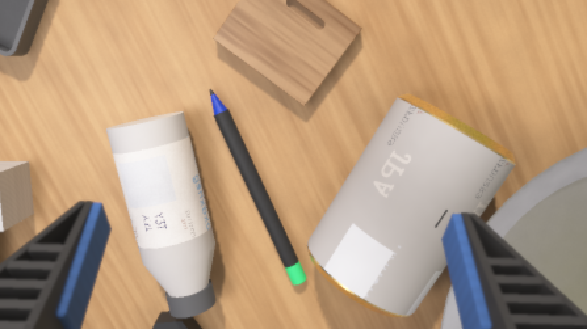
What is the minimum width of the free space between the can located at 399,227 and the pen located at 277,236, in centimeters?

2.0

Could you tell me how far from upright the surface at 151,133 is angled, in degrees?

68

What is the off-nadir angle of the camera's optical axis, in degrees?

12

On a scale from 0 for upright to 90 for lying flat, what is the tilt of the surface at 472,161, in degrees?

83

